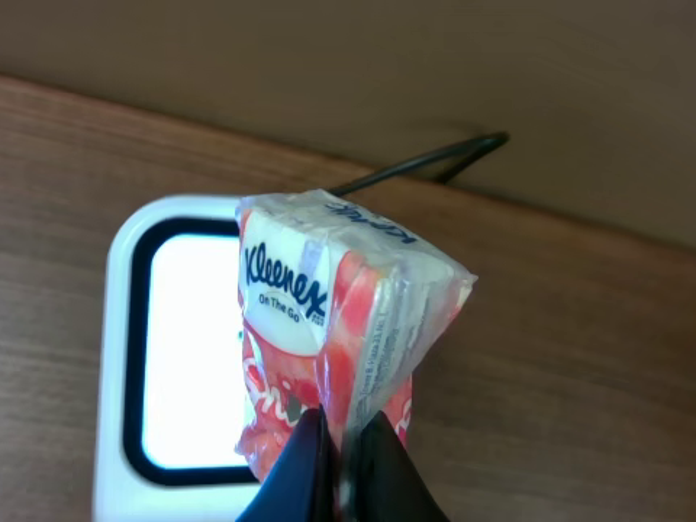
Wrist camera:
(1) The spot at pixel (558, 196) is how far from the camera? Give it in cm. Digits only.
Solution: 28.4
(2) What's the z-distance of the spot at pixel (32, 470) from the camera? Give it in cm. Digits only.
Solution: 19.3
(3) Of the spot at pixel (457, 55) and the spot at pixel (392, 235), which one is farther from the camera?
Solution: spot at pixel (457, 55)
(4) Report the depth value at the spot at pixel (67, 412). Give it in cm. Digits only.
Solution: 20.4
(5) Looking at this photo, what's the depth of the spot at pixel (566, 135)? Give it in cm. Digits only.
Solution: 23.1
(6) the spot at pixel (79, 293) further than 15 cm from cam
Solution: yes
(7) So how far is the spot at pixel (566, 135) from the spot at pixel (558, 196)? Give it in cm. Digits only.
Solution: 6.1
